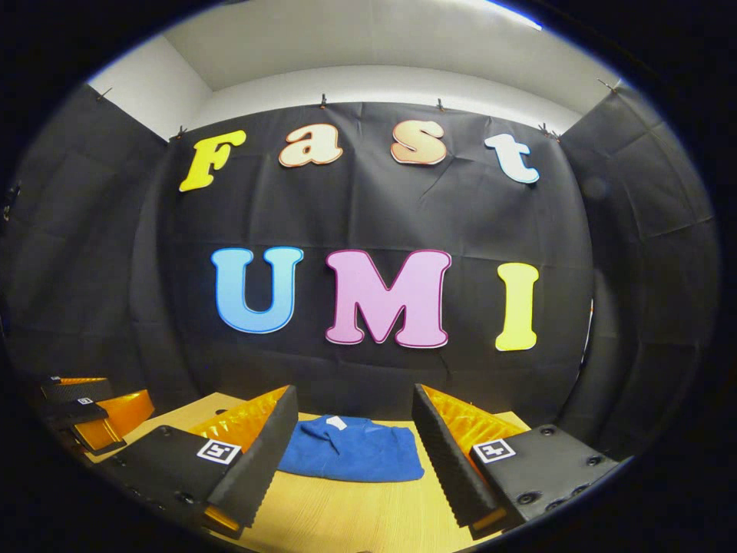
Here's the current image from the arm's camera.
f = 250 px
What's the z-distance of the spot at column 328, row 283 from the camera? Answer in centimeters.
I'd say 74.9 cm.
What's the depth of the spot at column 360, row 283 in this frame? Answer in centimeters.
It's 73.6 cm away.
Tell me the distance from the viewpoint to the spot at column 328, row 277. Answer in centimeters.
It's 75.1 cm away.
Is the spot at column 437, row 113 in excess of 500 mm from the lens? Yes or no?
Yes.
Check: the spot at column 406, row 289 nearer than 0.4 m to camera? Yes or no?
No.
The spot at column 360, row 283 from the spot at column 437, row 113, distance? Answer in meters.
That's roughly 0.911 m.
